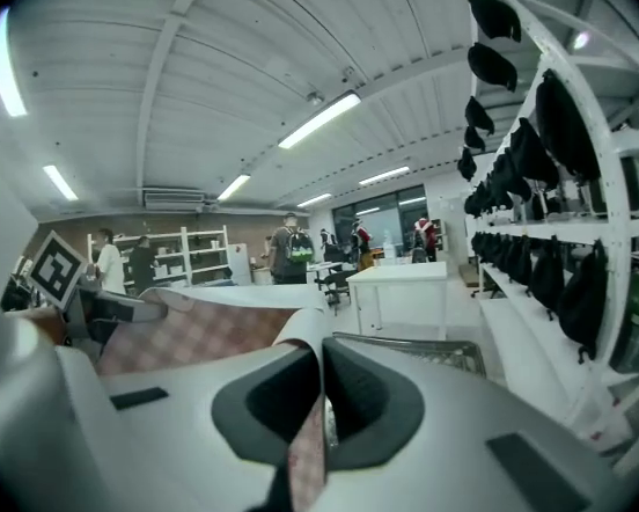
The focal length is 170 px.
From the camera's viewpoint, is the point at (442,144) closer in than the point at (336,192)?
yes

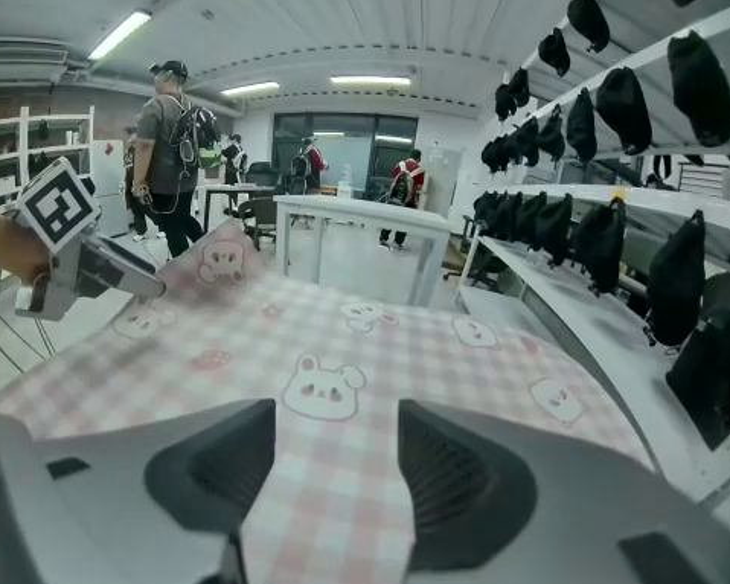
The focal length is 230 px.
From the camera's viewpoint, is the point at (468,299) closer in than the point at (526,421)?
no

